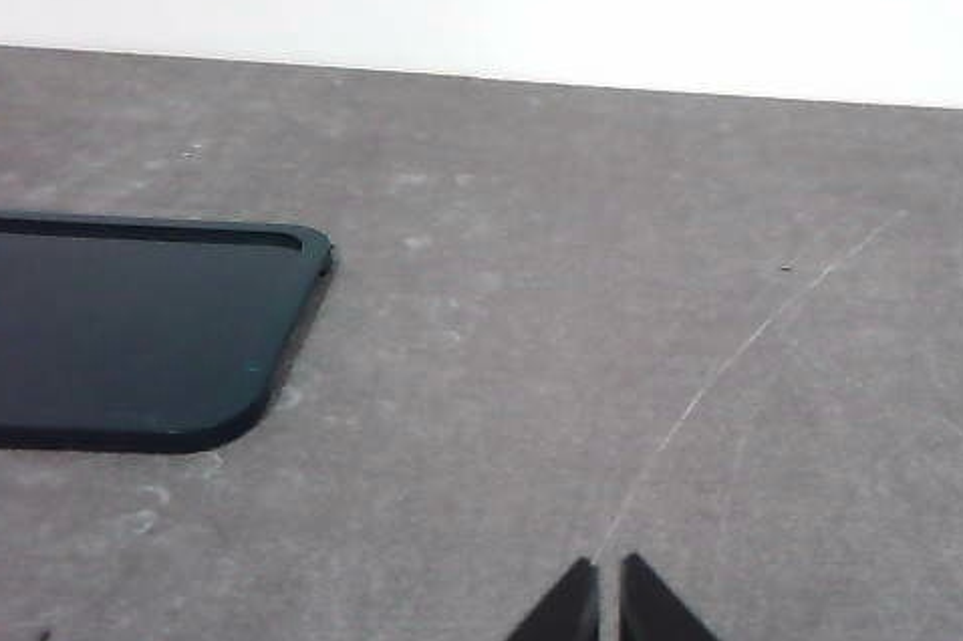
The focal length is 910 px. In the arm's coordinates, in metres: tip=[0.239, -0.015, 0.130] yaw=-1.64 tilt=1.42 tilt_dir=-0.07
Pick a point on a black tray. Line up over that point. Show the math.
Black tray: at (107, 323)
Spot straight below the gripper: below the picture
Error right in the picture ≈ -0.198 m
Error up in the picture ≈ 0.232 m
Picture right, in the arm's axes = (cos(yaw), sin(yaw)) = (cos(-1.64), sin(-1.64)) = (-0.069, -0.998)
Picture up, in the arm's axes = (-sin(yaw), cos(yaw)) = (0.998, -0.069)
Move = error right * picture right + error up * picture up = -0.198 * (-0.069, -0.998) + 0.232 * (0.998, -0.069) = (0.245, 0.182) m
Goal = tip + move = (0.239, -0.015) + (0.245, 0.182) = (0.484, 0.167) m
Distance to move = sqrt(0.245^2 + 0.182^2) = 0.305 m
Lined up before the move (within 0.02 m)? 0.305 >= 0.02, so no
